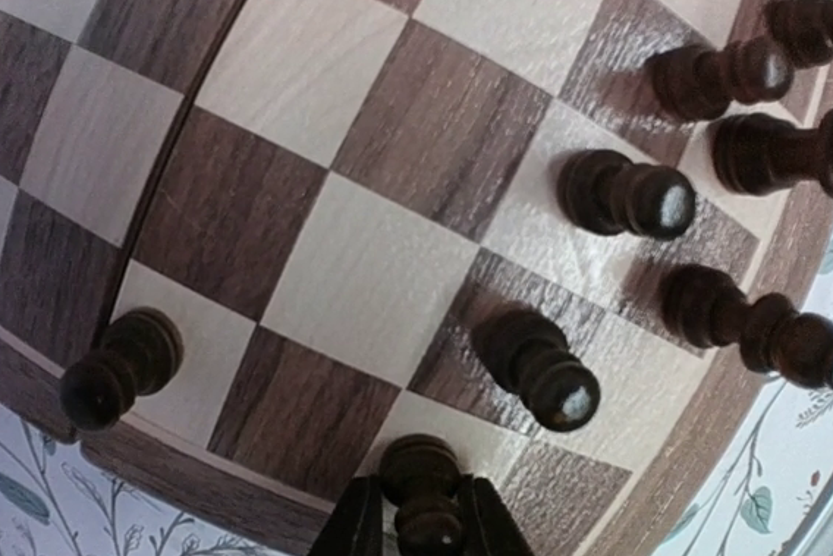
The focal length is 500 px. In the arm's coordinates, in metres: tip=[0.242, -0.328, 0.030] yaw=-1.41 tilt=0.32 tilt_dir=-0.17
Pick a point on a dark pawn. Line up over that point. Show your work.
Dark pawn: pixel (421, 471)
Where the gripper would land: (421, 496)
Offset right in the image: about -0.001 m
Offset up in the image: about 0.012 m
Image right, in the arm's axes = (cos(yaw), sin(yaw)) = (cos(-1.41), sin(-1.41)) = (0.160, -0.987)
Image up, in the arm's axes = (-sin(yaw), cos(yaw)) = (0.987, 0.160)
Move = offset right * image right + offset up * image up = -0.001 * (0.160, -0.987) + 0.012 * (0.987, 0.160) = (0.012, 0.003) m
Goal = tip + move = (0.242, -0.328) + (0.012, 0.003) = (0.254, -0.325) m
Distance to move = sqrt(0.012^2 + 0.003^2) = 0.012 m
Already lined up (within 0.02 m)? 0.012 < 0.02, so yes
